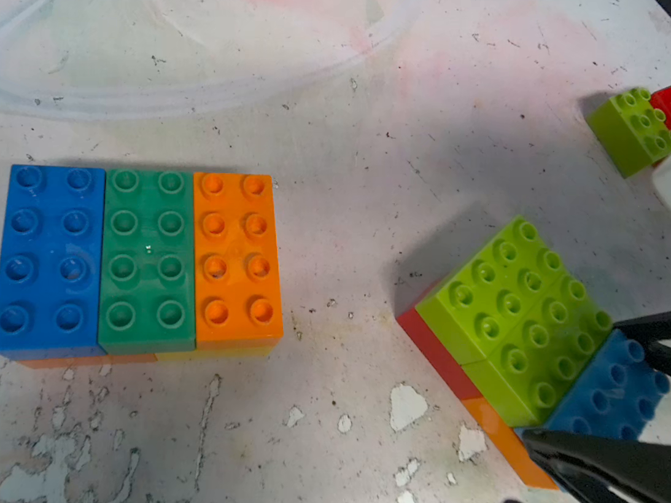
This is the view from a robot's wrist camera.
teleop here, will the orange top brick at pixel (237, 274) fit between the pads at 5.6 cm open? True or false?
True
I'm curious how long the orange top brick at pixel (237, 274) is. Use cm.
~6.5 cm
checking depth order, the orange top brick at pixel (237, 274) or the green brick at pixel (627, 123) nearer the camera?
The orange top brick
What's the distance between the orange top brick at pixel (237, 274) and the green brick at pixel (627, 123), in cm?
~26.9 cm
